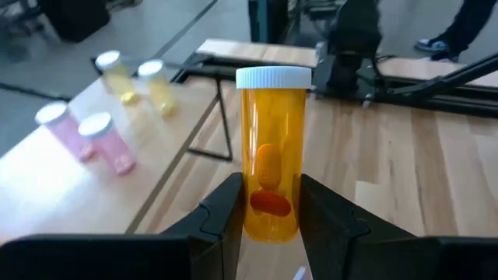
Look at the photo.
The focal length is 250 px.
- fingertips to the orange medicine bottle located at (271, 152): left 0.3 cm, up 2.1 cm, back 1.3 cm
